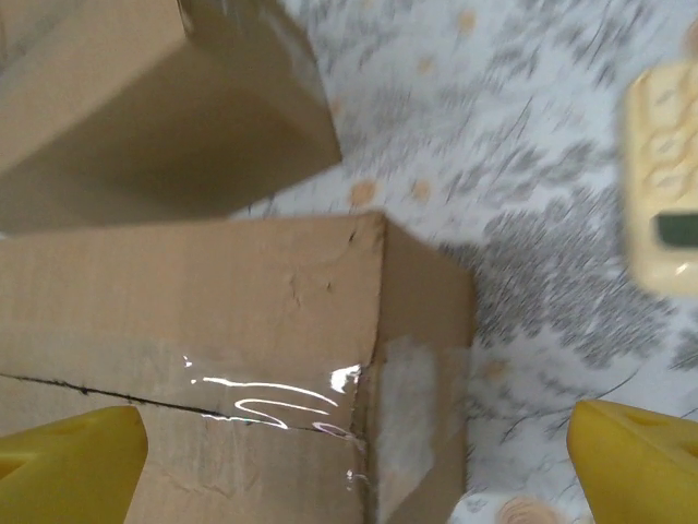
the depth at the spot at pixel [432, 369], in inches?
7.1 in
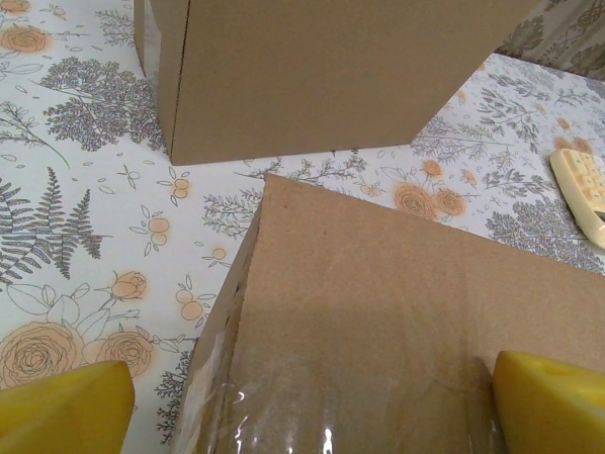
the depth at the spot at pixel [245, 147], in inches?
11.5 in
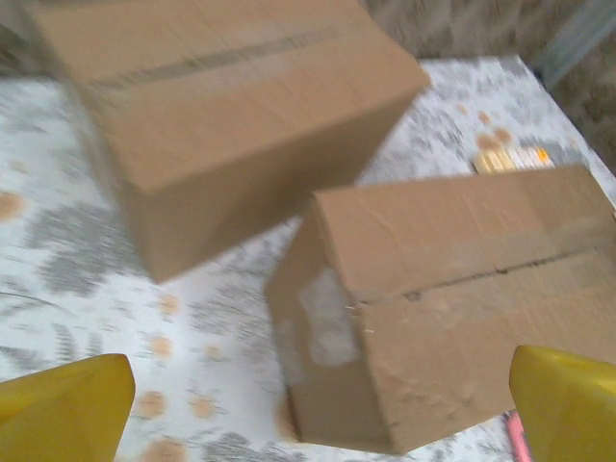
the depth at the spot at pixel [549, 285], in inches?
8.9 in
